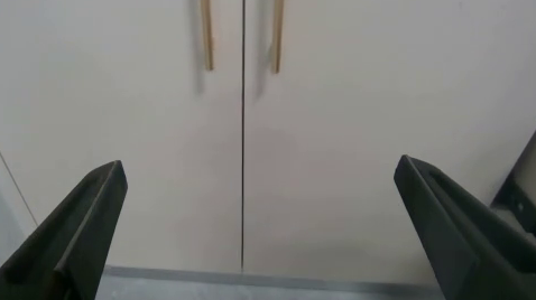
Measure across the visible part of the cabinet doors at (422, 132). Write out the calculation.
Physical size ≈ 41.2 cm
Opposite edges: (245, 132), (533, 132)
Size in pixels = 533 - 245 = 288 px
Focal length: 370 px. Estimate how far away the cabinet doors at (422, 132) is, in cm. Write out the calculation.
Distance from the camera = focal length · physical size / size in pixels = 370 · 41.2 / 288 = 52.9 cm
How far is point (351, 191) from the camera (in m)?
0.62
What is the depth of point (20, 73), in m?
0.51
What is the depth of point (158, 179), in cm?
62.8
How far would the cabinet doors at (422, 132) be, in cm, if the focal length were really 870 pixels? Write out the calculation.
Distance from the camera = focal length · physical size / size in pixels = 870 · 41.2 / 288 = 124.5 cm
